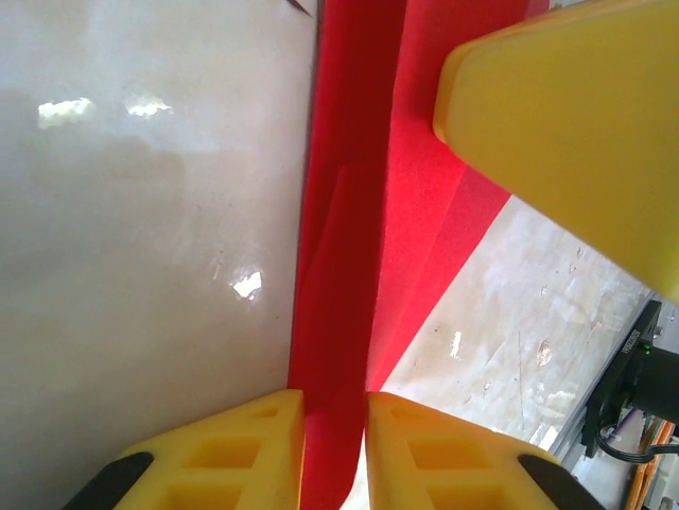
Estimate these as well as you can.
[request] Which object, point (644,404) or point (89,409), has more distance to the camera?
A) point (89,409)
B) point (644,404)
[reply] B
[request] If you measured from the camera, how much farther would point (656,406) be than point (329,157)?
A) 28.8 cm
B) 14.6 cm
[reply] A
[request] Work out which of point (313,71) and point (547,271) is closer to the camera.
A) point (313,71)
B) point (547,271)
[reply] A
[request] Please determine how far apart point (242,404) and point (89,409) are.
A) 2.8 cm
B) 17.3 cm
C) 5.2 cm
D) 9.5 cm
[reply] A
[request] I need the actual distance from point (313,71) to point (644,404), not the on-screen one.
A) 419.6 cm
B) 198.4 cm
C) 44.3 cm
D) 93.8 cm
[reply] C
